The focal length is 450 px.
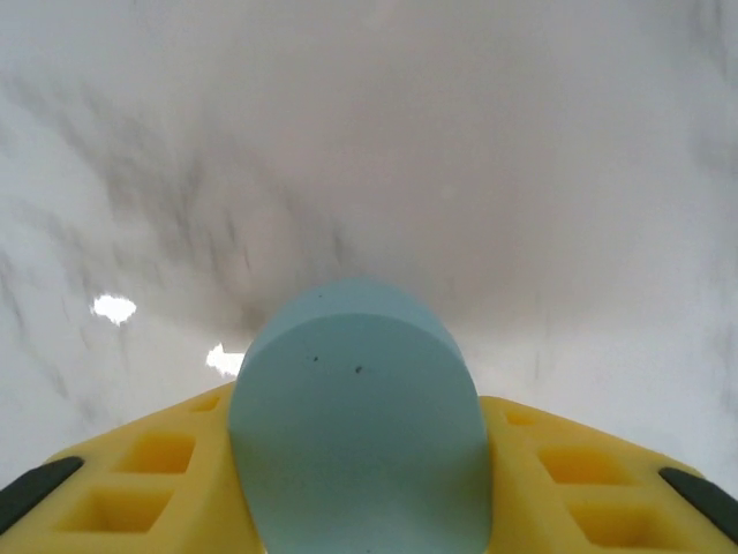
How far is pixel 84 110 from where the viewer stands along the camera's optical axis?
0.084m

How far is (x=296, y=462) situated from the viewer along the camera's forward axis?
70 millimetres

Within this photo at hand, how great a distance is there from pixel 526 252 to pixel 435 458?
51 mm

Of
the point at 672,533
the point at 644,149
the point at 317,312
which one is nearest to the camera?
the point at 672,533

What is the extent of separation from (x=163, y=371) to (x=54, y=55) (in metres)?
0.068

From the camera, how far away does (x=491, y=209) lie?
0.095 m

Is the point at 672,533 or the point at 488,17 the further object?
the point at 488,17

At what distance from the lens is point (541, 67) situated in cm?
8.5

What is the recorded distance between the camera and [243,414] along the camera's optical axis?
70 mm

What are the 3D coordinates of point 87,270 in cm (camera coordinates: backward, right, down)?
(-9.6, -6.0, -0.1)

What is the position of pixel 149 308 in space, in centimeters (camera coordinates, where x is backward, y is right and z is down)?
(-10.0, -4.9, 0.7)

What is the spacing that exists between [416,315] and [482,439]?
0.071 feet

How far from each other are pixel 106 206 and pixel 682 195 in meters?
0.121

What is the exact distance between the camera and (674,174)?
9.4 centimetres

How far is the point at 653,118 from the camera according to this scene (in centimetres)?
9.0

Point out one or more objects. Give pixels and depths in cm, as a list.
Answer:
- teal case (352,427): 6.9 cm

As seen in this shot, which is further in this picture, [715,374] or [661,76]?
[715,374]

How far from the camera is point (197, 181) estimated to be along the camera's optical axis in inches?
3.54
